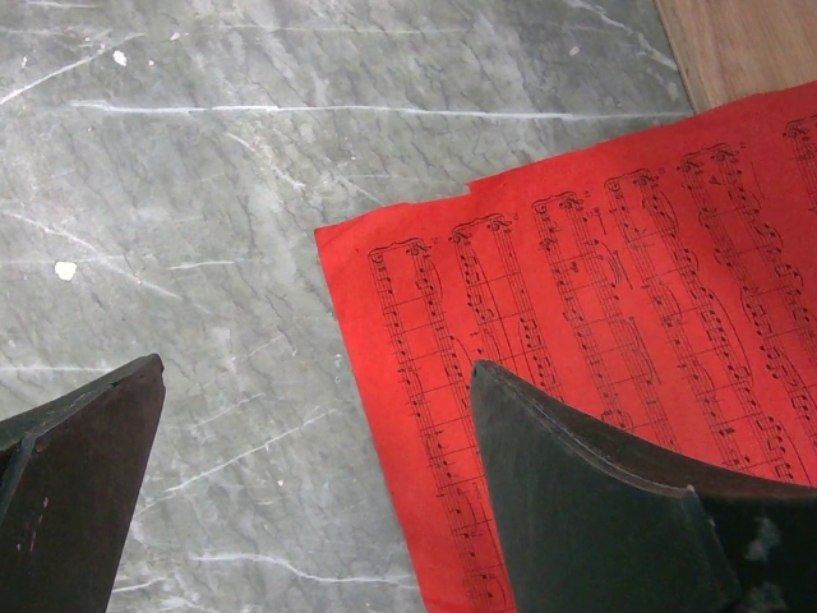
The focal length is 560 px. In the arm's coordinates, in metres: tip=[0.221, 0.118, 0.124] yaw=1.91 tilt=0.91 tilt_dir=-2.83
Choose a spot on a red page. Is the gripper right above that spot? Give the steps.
Red page: pixel (637, 268)
Where the gripper would land: (314, 353)
Offset right in the picture: about 0.153 m
Offset up in the picture: about 0.041 m
Picture right, in the arm's axes = (cos(yaw), sin(yaw)) = (cos(1.91), sin(1.91)) = (-0.333, 0.943)
Picture up, in the arm's axes = (-sin(yaw), cos(yaw)) = (-0.943, -0.333)
Move = offset right * picture right + offset up * picture up = 0.153 * (-0.333, 0.943) + 0.041 * (-0.943, -0.333) = (-0.090, 0.131) m
Goal = tip + move = (0.221, 0.118) + (-0.090, 0.131) = (0.131, 0.249) m
Distance to move = sqrt((-0.090)^2 + 0.131^2) = 0.159 m
Lined up (within 0.02 m)? 0.159 >= 0.02, so no
